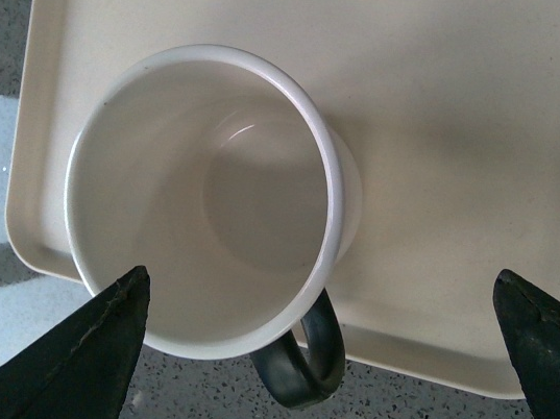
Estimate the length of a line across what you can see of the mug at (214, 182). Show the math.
Real span ≈ 9.3 cm
Edge pixels: (196, 358), (229, 47)
Apparent span = √((229 − 196)² + (358 − 47)²) = 313 px
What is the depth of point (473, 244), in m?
0.18
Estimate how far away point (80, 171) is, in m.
0.14
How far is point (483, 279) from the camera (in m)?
0.18
